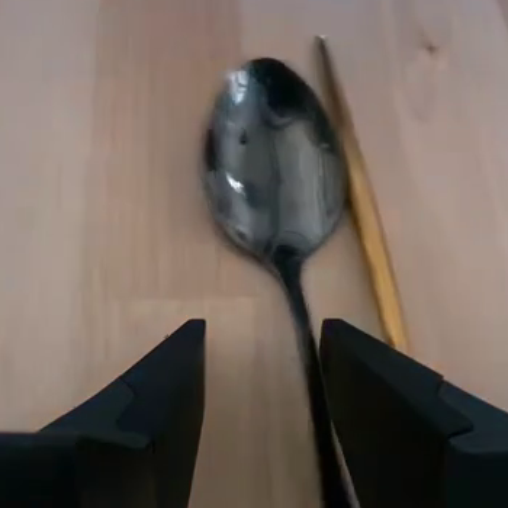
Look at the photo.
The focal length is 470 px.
Please find the distance between the dark spoon at column 275, row 156 and the gripper's fingertips.
roughly 0.047 m
